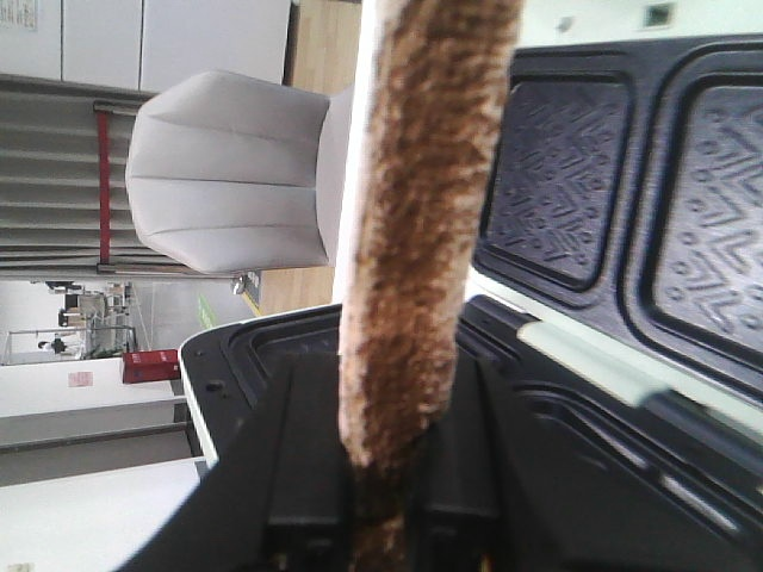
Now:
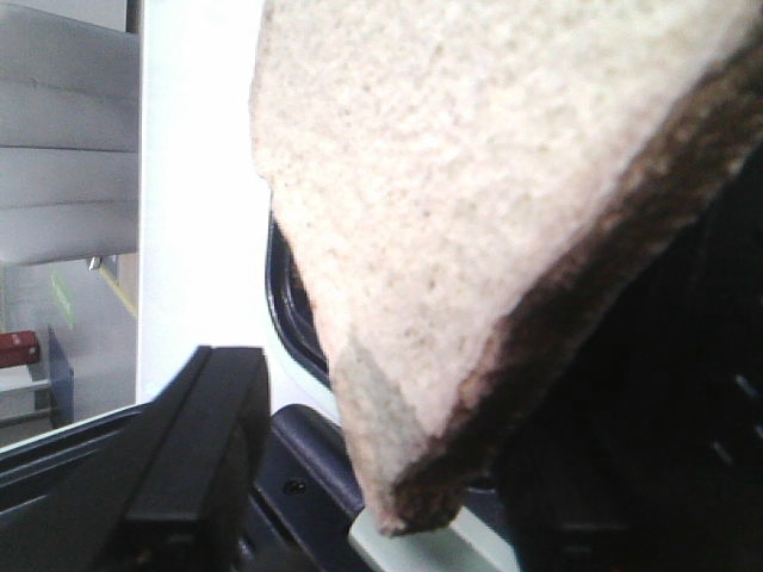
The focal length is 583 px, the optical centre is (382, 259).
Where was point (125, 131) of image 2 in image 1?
[292, 169]
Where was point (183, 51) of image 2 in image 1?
hidden
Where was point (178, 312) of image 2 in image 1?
hidden
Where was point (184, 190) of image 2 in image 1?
hidden
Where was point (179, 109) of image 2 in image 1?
hidden
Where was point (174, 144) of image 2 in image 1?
hidden
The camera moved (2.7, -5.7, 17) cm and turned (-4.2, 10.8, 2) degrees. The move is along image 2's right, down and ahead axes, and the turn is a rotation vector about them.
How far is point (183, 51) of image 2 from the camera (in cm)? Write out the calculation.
Same point in image 1: hidden, so can't triangulate
Estimated depth ≈ 39.9 cm
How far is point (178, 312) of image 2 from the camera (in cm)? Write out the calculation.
Same point in image 1: hidden, so can't triangulate
Estimated depth ≈ 44.2 cm
